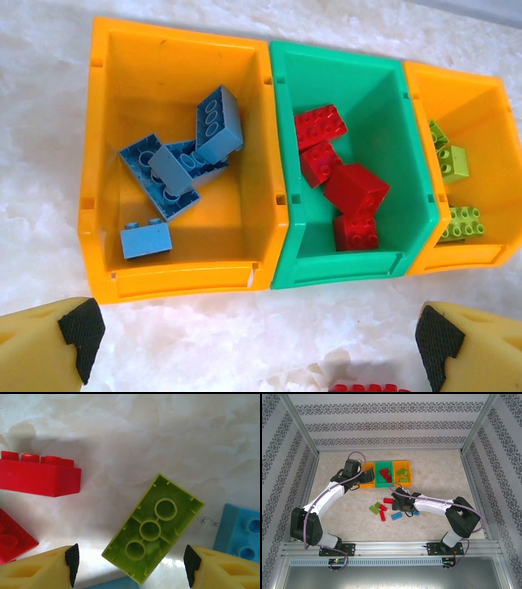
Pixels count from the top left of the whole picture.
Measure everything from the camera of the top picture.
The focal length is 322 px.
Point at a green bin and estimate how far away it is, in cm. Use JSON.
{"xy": [391, 114], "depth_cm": 27.2}
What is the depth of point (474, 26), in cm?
45.4
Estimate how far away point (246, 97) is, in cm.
25.8
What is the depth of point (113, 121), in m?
0.230
